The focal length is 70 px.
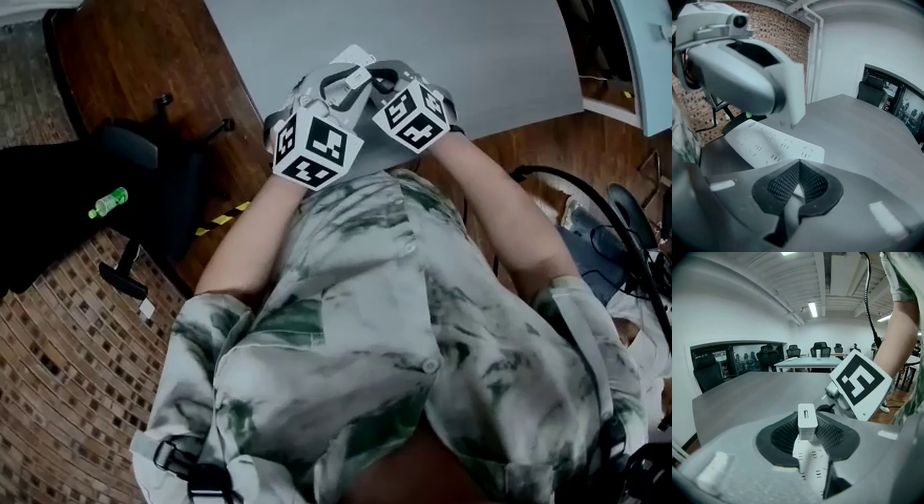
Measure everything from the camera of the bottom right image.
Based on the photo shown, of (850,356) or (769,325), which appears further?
(769,325)

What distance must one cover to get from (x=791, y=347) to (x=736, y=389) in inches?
87.64

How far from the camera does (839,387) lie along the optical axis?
0.109 m

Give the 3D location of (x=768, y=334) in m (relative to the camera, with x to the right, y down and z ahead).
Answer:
(-0.966, -1.391, 2.091)

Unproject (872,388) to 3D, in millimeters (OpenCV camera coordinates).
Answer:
(87, 13, 63)

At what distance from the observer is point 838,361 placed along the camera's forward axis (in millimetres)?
1112

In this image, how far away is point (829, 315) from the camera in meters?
2.723

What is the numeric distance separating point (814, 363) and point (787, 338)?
2.893 metres

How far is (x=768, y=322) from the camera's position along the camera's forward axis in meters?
1.990

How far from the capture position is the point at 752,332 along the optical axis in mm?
1579

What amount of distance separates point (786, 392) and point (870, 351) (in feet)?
14.754

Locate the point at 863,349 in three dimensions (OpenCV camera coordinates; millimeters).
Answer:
(3190, -1403, 2742)

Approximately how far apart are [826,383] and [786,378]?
1.010 feet

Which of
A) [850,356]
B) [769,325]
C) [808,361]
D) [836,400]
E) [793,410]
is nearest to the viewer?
[850,356]

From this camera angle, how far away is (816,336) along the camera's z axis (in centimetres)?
329.2

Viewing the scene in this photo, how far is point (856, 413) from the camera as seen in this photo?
0.075 metres

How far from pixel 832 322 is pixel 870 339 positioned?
6.888ft

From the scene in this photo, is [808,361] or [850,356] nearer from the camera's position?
[850,356]

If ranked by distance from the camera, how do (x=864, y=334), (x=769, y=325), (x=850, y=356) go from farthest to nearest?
(x=864, y=334) > (x=769, y=325) > (x=850, y=356)

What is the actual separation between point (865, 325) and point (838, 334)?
1527 mm

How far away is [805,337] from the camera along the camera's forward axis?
345.7 centimetres

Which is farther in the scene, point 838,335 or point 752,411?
point 838,335

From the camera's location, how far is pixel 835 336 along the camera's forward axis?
300.0 centimetres
